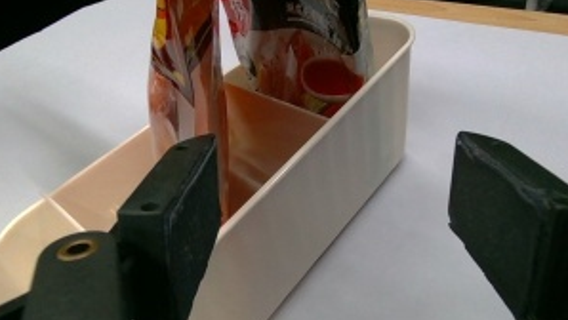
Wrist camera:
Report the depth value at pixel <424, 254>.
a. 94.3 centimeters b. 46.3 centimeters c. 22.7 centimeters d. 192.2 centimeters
c
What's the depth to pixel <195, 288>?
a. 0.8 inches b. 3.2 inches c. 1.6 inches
b
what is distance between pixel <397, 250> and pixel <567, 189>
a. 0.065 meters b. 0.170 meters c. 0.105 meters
b
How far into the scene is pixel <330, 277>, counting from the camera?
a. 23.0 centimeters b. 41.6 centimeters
a
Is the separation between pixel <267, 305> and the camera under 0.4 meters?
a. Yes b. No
a
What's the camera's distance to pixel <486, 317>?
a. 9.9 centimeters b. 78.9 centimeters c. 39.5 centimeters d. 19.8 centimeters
d
